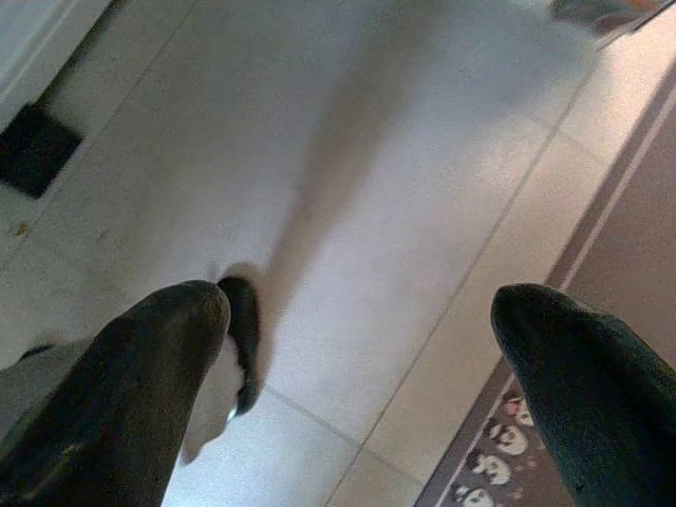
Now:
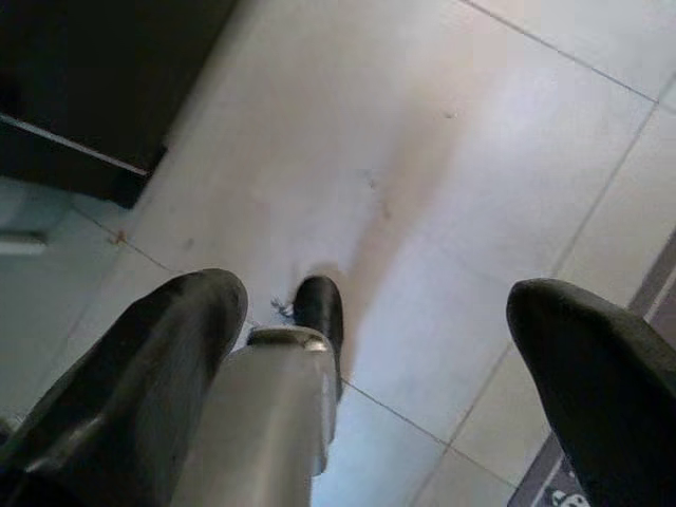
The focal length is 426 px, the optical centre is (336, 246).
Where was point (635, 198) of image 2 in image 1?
[535, 211]
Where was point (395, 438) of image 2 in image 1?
[309, 440]
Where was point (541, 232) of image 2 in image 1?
[452, 240]
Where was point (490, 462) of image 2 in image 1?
[401, 461]
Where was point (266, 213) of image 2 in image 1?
[186, 211]
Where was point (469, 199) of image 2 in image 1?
[387, 205]
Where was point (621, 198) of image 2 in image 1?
[523, 211]
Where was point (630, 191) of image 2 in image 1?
[530, 206]
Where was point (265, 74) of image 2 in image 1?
[192, 71]
